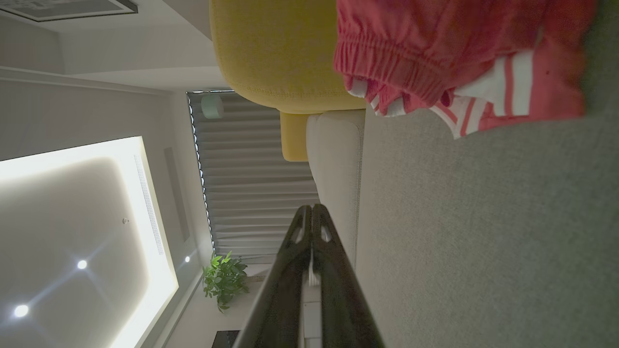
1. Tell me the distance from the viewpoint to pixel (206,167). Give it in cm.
Approximately 391.7 cm
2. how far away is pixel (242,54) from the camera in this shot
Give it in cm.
Approximately 47.7 cm
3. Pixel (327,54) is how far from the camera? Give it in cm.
Approximately 47.6 cm
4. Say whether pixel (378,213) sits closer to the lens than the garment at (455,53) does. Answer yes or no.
No
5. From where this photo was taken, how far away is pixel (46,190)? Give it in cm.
Approximately 169.6 cm
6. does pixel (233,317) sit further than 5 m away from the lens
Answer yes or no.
No
